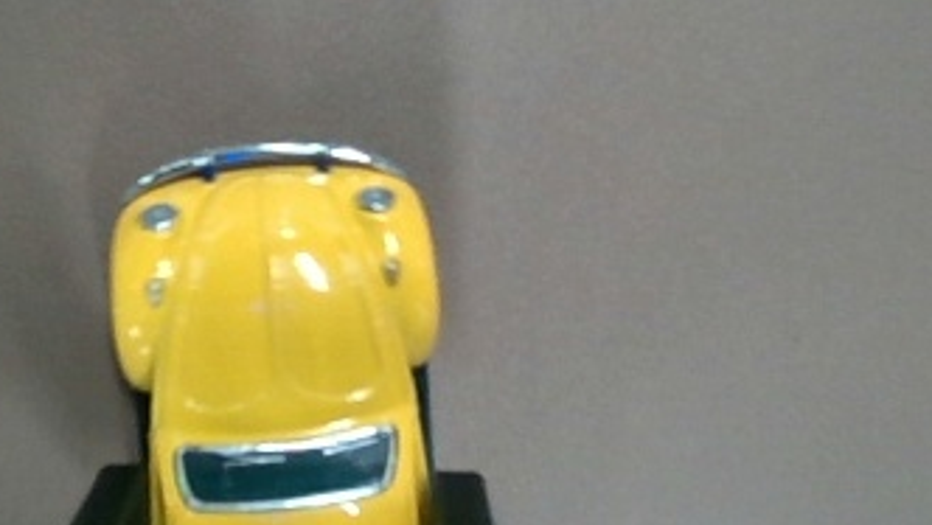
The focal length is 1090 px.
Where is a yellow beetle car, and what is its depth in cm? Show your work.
Location: (270, 265)
Edges: (150, 478), (431, 471)
Apparent size = √((431 - 150)² + (478 - 471)²) = 281 px
Physical size ≈ 3.7 cm
Distance from the camera = focal length · physical size / apparent size = 1090 · 3.7 / 281 = 14.4 cm
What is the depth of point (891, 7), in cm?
18.0
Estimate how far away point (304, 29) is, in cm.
17.0
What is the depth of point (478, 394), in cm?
17.8
